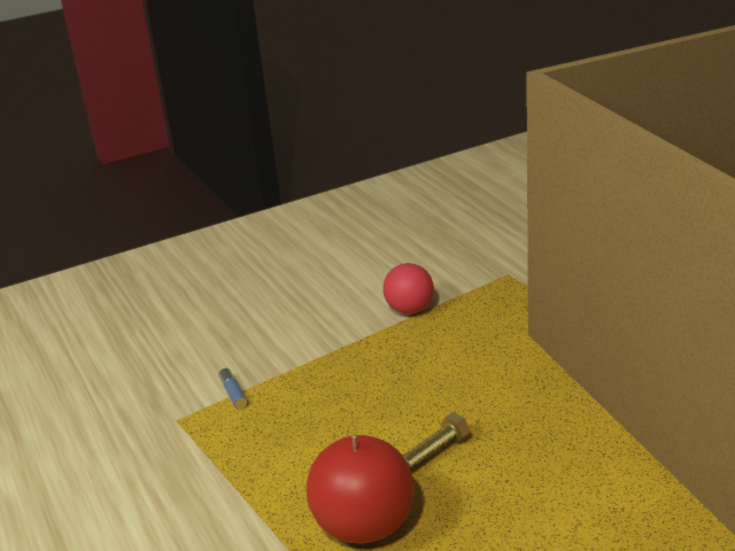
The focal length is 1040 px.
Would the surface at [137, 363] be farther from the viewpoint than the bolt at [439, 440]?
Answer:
Yep
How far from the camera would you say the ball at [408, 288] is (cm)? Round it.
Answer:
85 centimetres
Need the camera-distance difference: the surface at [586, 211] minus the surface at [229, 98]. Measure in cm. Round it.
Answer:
-185 centimetres
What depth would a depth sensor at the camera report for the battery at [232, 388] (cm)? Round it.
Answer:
79 centimetres
